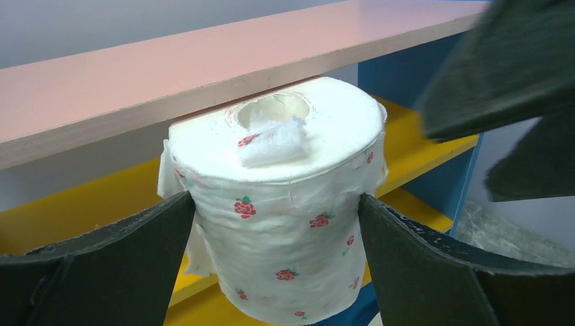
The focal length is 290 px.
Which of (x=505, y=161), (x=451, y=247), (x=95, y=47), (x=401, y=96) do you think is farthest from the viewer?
(x=401, y=96)

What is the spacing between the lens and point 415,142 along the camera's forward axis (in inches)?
12.72

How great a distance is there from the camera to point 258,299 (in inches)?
6.07

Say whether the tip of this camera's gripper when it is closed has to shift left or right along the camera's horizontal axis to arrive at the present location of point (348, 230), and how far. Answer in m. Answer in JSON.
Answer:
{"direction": "right", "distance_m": 0.036}

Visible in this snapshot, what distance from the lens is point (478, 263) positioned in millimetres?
64

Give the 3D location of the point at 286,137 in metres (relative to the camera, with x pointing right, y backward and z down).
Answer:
(0.000, -0.110, -0.010)

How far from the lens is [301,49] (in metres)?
0.194

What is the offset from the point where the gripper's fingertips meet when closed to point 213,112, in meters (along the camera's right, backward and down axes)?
(-0.034, -0.010, -0.046)

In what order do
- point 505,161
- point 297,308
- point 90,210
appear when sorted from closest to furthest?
point 505,161 < point 297,308 < point 90,210

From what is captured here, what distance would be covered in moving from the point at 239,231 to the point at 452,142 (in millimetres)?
282

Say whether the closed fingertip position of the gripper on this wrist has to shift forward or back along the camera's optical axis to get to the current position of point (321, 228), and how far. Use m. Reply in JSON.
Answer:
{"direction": "back", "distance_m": 0.021}

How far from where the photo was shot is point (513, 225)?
0.552 meters

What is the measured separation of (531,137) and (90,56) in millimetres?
329

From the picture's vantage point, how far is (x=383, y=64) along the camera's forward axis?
16.16 inches

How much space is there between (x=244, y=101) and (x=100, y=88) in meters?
0.086

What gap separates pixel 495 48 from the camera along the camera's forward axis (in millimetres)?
72

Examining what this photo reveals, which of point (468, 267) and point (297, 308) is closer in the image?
point (468, 267)

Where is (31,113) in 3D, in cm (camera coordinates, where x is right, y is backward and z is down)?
(-12.9, -14.6, -2.6)

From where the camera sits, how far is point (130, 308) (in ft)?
0.292

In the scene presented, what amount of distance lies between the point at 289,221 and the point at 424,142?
0.255 metres

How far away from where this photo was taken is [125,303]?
0.282 feet

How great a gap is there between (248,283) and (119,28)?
0.336 metres

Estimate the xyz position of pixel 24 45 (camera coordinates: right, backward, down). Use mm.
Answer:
(-270, -299, -123)

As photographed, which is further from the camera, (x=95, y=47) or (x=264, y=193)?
(x=95, y=47)

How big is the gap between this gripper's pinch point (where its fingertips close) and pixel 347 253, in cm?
4.7

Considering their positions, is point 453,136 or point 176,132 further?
point 176,132
